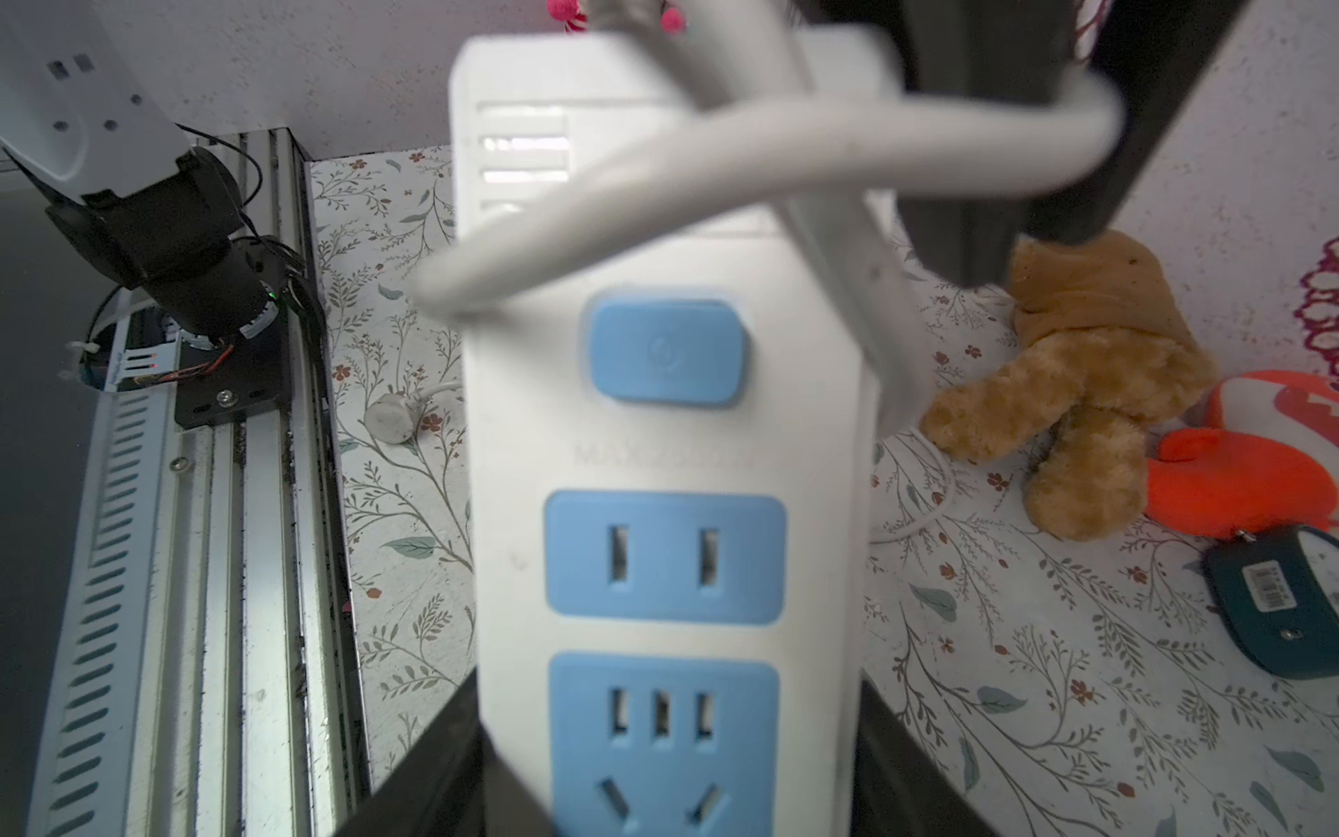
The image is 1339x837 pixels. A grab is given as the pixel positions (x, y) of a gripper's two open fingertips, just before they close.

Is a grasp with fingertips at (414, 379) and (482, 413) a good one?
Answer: No

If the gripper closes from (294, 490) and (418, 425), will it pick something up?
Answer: No

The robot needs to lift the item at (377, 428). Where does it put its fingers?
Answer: [[361, 439], [437, 412]]

